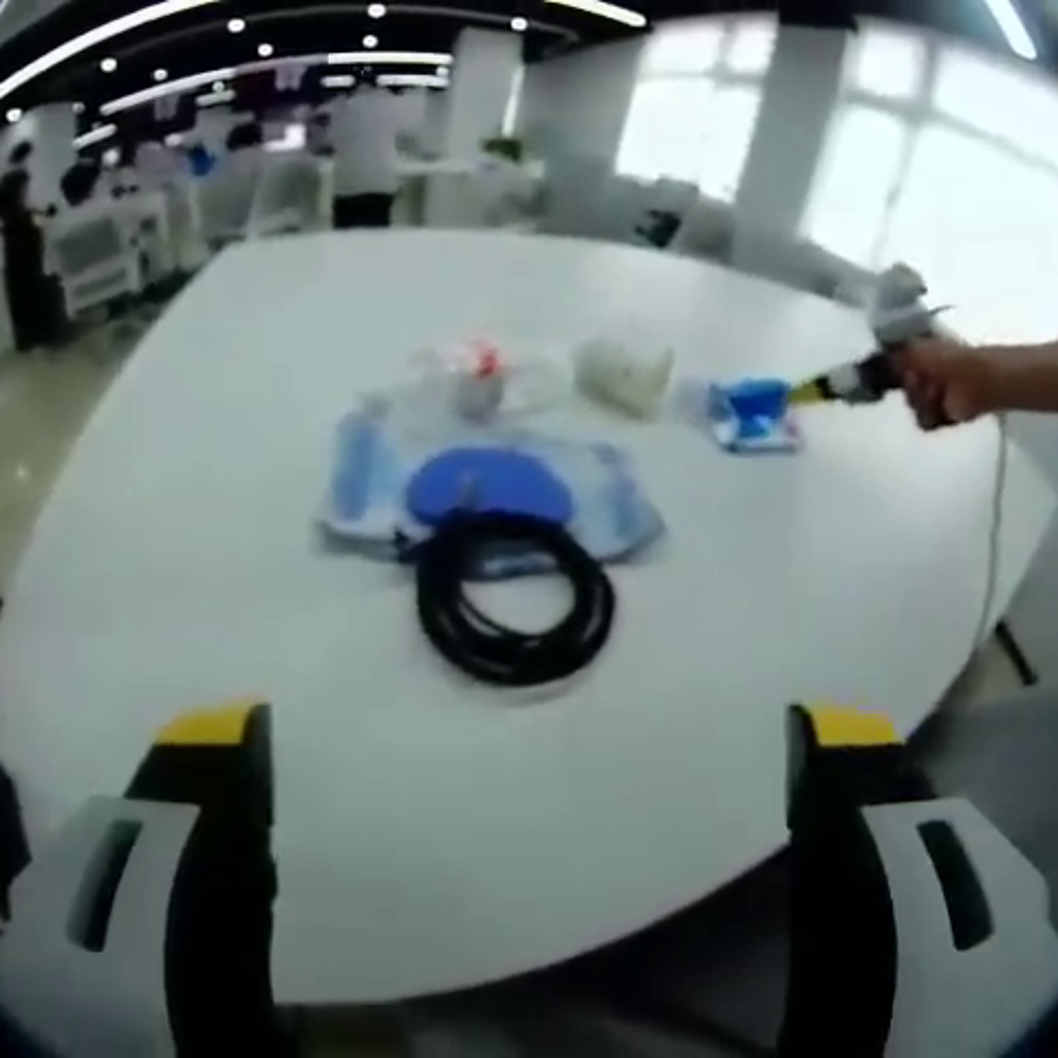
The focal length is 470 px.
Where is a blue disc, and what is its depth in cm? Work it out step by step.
Position in the image: (468, 479)
Endpoints: (408, 486), (565, 486)
Size in pixels = 565 - 408 = 157 px
Physical size ~ 10.6 cm
Distance = focal length * physical size / size in pixels = 470 * 10.6 / 157 = 31.7 cm
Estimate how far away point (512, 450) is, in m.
0.337
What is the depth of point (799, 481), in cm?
40.5
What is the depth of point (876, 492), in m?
0.427
